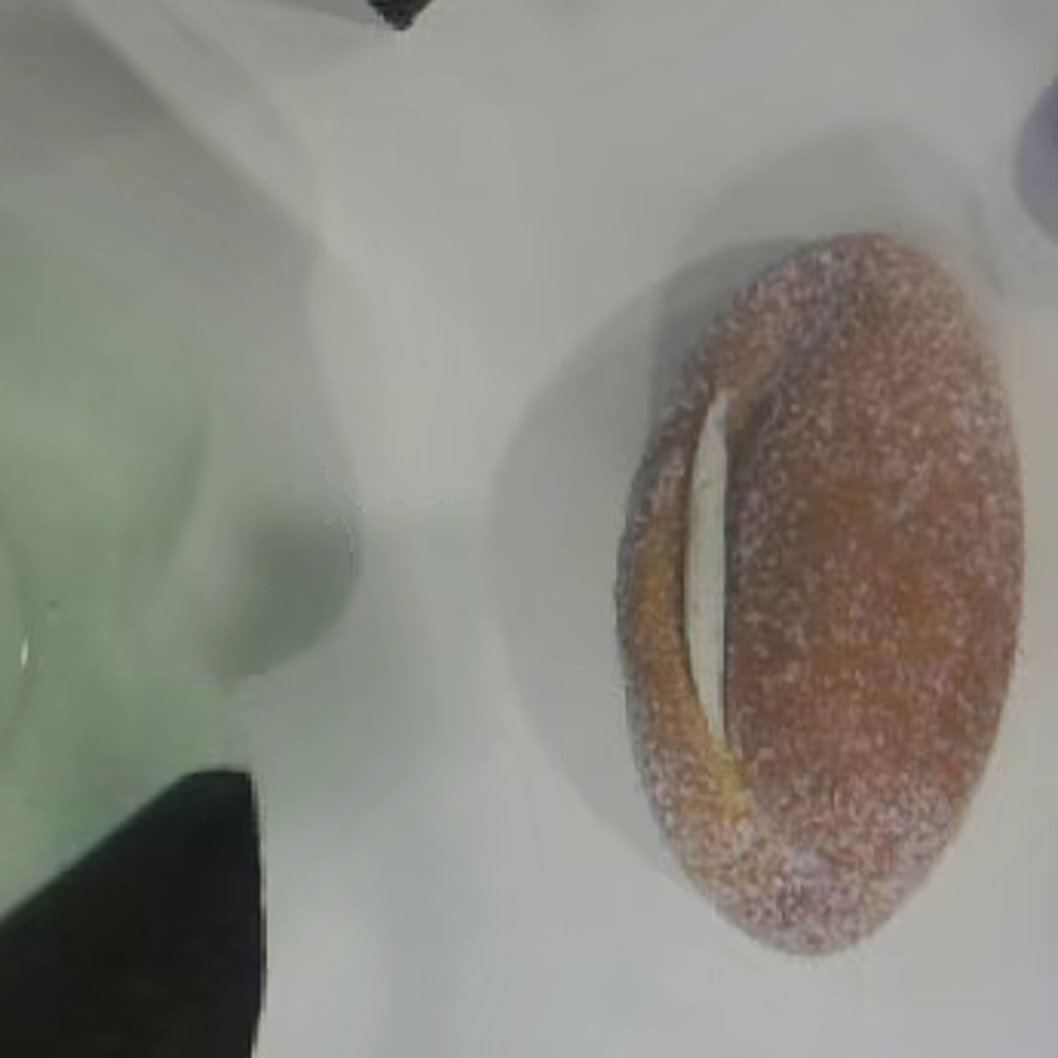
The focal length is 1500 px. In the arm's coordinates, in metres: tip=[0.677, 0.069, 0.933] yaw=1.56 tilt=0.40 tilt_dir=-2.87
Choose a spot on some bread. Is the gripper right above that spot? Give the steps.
Bread: at (814, 771)
Where the gripper would land: (757, 707)
Error right in the picture ≈ 0.008 m
Error up in the picture ≈ -0.009 m
Picture right, in the arm's axes = (cos(yaw), sin(yaw)) = (cos(1.56), sin(1.56)) = (0.011, 1.000)
Picture up, in the arm's axes = (-sin(yaw), cos(yaw)) = (-1.000, 0.011)
Move = error right · picture right + error up · picture up = 0.008 · (0.011, 1.000) + (-0.009) · (-1.000, 0.011) = (0.009, 0.008) m
New position = tip + move = (0.677, 0.069) + (0.009, 0.008) = (0.686, 0.077) m
Length of the move = √(0.009² + 0.008²) = 0.012 m
Lined up (within 0.02 m)? 0.012 < 0.02, so yes
